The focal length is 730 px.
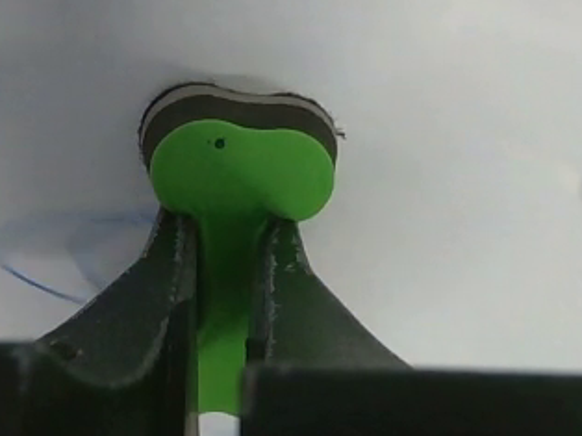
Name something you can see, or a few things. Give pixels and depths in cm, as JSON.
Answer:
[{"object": "green eraser", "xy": [240, 171], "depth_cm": 12.7}, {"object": "faint blue scribble", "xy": [41, 247], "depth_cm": 16.7}]

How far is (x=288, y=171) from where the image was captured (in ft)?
0.421

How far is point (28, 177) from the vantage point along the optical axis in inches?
6.13

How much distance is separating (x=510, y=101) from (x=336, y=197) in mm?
40

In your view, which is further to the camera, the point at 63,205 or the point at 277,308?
the point at 63,205

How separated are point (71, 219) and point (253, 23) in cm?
6.6

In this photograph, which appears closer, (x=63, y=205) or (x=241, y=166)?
(x=241, y=166)

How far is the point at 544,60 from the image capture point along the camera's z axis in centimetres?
13.0

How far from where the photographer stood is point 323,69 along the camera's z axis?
134mm

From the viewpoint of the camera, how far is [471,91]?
0.444ft

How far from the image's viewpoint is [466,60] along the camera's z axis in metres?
0.131

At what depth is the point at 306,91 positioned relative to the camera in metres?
0.137

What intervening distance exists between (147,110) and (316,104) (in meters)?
0.034

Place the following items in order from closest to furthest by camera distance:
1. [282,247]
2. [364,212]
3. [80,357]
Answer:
[80,357] < [282,247] < [364,212]

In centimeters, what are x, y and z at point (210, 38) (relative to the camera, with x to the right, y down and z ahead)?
(-1.5, -3.4, 13.3)

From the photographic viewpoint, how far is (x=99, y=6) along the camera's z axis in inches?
5.05

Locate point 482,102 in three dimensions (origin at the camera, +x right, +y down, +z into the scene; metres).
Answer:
(0.036, -0.022, 0.137)
